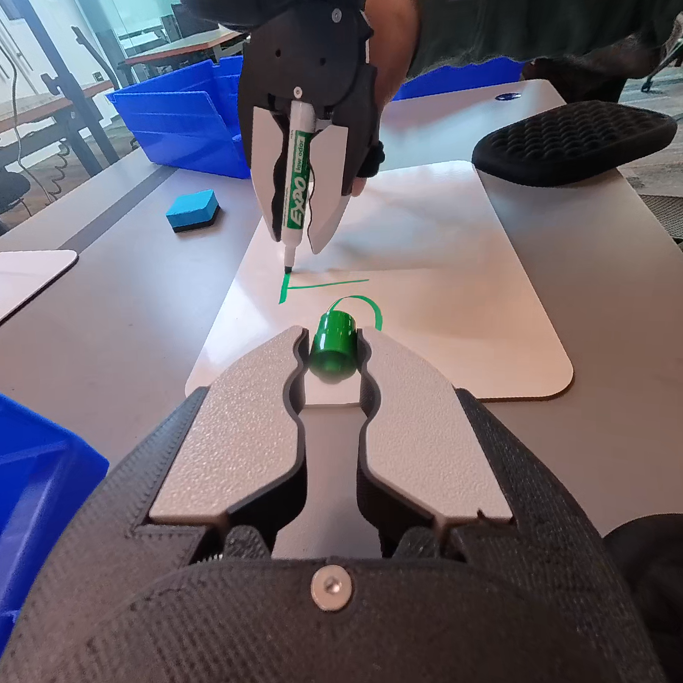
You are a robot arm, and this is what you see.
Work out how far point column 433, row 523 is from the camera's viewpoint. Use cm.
6.2 cm.
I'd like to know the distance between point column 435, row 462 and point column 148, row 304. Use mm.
302 mm.
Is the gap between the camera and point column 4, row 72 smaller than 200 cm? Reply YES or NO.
NO.
